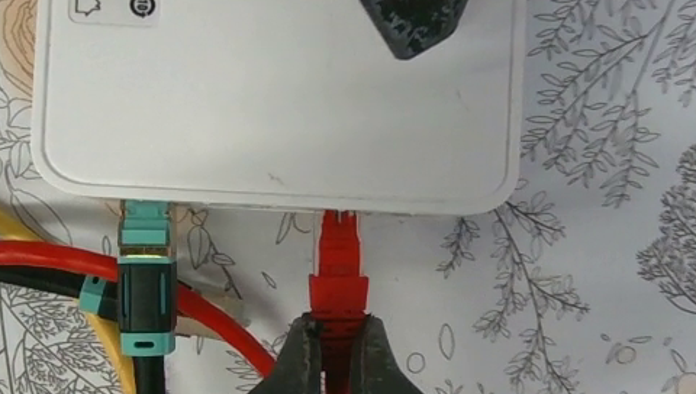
What distance is there between the surface at (113, 271) and the surface at (614, 210)?

Approx. 14.1 cm.

What distance is there between the surface at (64, 219) and the surface at (87, 228)?

Approx. 0.6 cm.

What distance is there between the surface at (3, 138) and the surface at (328, 325)?

Approx. 10.0 cm.

From the camera's point of view, which is nearer: the surface at (113, 271) or the surface at (328, 325)?

The surface at (328, 325).

